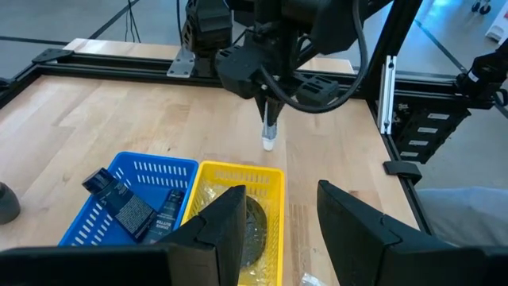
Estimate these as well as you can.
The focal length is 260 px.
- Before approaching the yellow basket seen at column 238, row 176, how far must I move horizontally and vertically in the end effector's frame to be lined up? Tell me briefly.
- Go 3.5 centimeters left and 10.4 centimeters down.
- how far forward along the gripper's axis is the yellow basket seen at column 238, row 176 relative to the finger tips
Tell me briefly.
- Around 21.8 centimeters to go.
